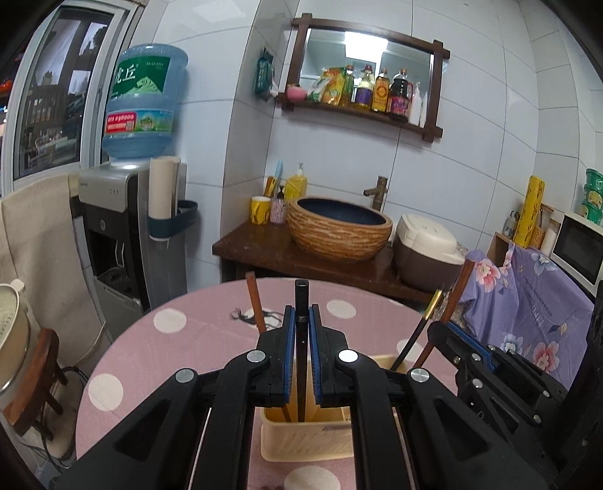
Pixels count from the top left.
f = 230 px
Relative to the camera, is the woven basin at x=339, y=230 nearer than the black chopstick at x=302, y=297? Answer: No
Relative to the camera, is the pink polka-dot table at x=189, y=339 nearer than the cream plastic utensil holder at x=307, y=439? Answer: No
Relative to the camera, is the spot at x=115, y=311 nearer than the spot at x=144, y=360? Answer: No
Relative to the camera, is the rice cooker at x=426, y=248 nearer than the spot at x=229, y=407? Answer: No
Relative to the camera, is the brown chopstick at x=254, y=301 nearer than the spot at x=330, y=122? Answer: Yes
